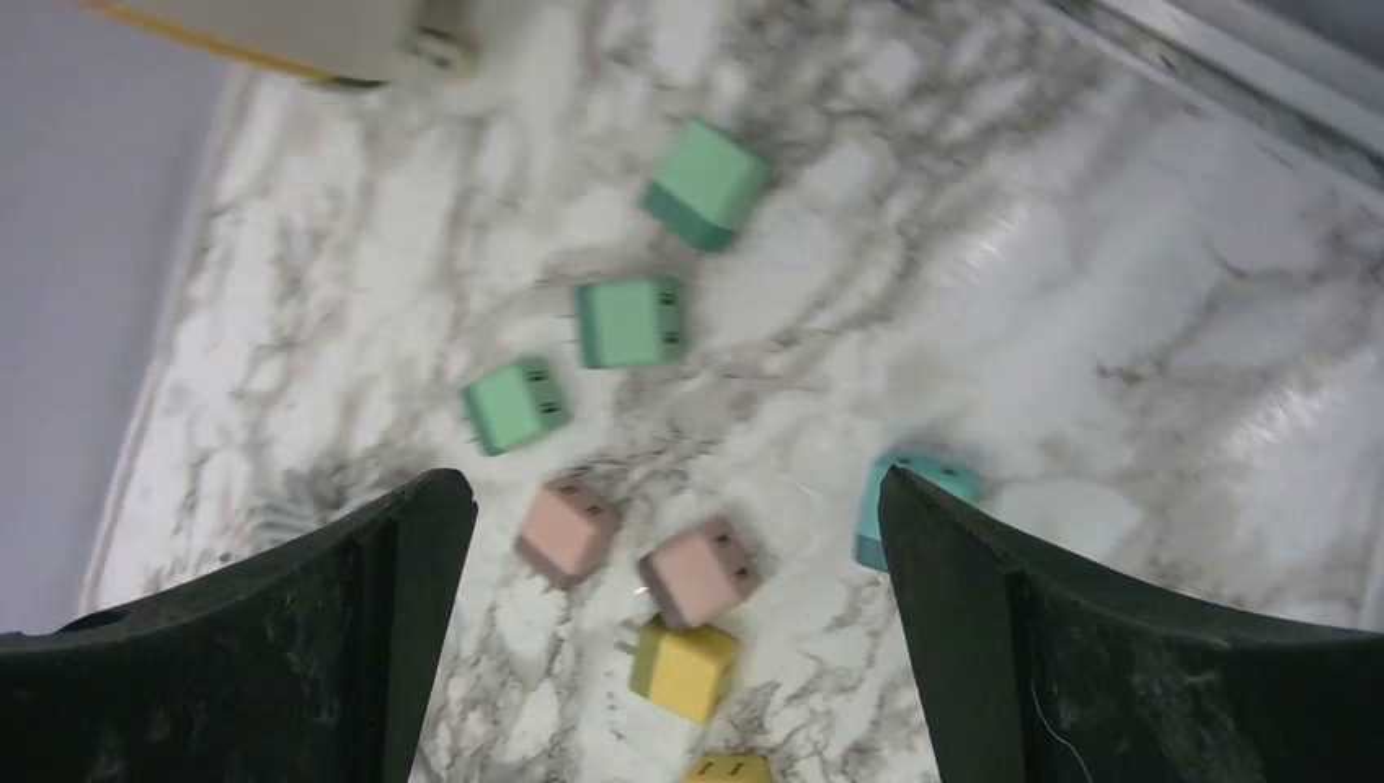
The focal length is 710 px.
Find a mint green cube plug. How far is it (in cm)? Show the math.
Location: (516, 408)
Edges: (472, 423), (558, 386)
Size in the image = √((558 − 472)² + (423 − 386)²) = 94 px
Physical size ≈ 4.9 cm
Distance from the camera = focal length × physical size / size in the image = 710 × 4.9 / 94 = 37.0 cm
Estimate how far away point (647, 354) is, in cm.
32.6
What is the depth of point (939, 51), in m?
0.276
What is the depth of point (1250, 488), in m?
0.250
